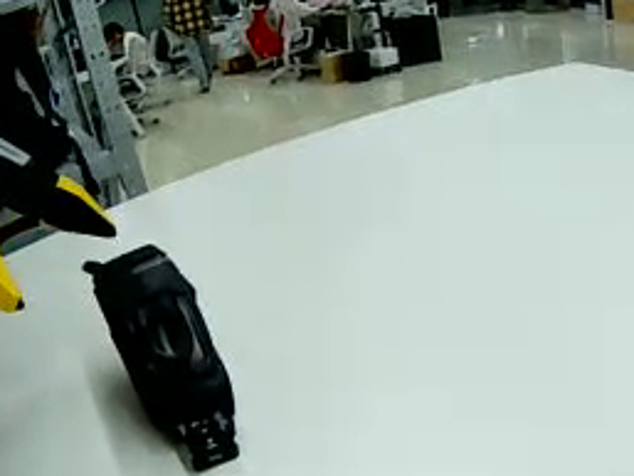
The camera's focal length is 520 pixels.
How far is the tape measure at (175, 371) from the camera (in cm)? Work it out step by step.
True span ~ 11.6 cm
Endpoints: (128, 251), (213, 467)
Apparent span = sqrt((213 - 128)**2 + (467 - 251)**2) = 232 px
Depth = focal length * true span / apparent span = 520 * 11.6 / 232 = 26.0 cm
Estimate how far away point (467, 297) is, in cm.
31.7
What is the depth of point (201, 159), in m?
3.19
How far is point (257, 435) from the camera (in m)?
0.26
